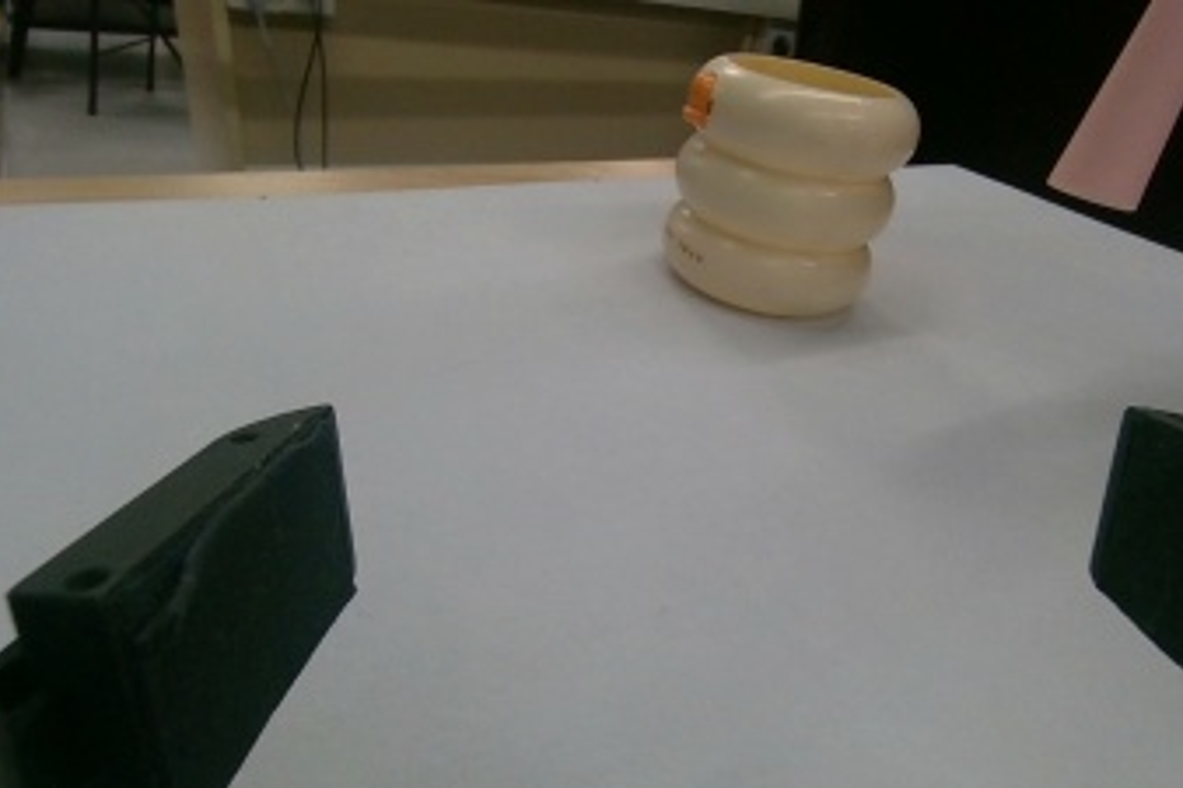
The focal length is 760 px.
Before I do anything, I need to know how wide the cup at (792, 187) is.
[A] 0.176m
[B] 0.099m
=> B
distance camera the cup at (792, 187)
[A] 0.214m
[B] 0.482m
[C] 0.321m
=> C
